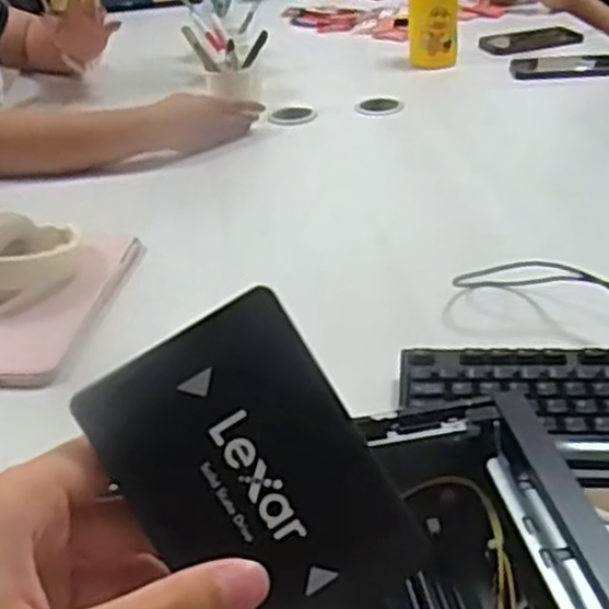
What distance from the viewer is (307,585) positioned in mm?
249

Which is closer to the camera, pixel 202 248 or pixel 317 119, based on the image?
pixel 202 248

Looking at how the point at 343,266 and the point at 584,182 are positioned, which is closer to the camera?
the point at 343,266

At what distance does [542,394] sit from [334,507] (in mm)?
348

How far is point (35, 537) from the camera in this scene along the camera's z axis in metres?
0.231

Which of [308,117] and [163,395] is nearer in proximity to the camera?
[163,395]

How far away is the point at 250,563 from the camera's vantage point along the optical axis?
9.57 inches

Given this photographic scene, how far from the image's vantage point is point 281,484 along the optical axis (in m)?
0.253

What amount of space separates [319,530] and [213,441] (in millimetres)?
42

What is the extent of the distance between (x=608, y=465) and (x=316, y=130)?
742 millimetres

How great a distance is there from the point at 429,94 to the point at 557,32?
43.5 centimetres

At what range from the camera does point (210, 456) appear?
0.823 feet

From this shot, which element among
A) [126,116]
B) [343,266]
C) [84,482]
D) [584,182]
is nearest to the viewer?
[84,482]

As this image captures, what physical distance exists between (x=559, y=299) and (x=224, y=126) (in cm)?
56.7

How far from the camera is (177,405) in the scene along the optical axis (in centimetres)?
25.2

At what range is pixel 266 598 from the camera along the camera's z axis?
0.242 metres

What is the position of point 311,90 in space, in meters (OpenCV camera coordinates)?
(0.010, -0.324, 1.313)

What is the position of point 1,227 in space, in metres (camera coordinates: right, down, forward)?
(-0.268, -0.067, 0.766)

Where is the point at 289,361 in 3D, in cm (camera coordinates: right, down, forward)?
(-0.5, 1.7, 25.7)

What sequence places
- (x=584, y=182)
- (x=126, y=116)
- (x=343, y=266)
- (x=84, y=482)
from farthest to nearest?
(x=126, y=116), (x=584, y=182), (x=343, y=266), (x=84, y=482)

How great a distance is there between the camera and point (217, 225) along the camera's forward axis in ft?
2.984

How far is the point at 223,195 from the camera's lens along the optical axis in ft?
3.223

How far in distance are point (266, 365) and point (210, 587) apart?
0.217 ft
